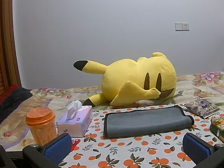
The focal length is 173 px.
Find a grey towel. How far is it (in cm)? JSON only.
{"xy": [146, 122], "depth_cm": 57.0}
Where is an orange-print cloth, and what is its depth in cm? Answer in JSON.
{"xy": [126, 156], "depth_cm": 43.0}
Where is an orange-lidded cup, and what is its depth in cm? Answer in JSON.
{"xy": [41, 126], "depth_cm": 37.4}
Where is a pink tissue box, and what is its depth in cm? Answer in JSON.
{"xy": [75, 123], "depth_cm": 51.9}
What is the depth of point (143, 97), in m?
0.772
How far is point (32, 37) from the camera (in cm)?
168.4
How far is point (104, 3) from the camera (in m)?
1.648
